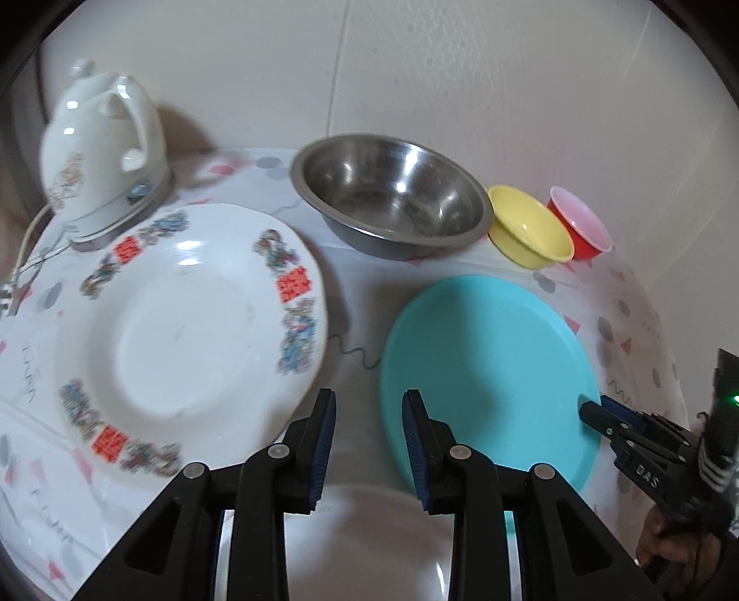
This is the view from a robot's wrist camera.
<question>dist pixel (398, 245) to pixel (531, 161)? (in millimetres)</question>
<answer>about 327 millimetres</answer>
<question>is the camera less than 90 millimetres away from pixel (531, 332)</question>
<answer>no</answer>
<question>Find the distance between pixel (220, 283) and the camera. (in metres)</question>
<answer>about 0.189 metres</answer>
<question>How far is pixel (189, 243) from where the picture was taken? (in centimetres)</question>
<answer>about 17.9 centimetres</answer>
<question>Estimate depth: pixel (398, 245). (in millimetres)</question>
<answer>about 195 millimetres</answer>
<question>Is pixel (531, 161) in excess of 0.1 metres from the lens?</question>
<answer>yes</answer>
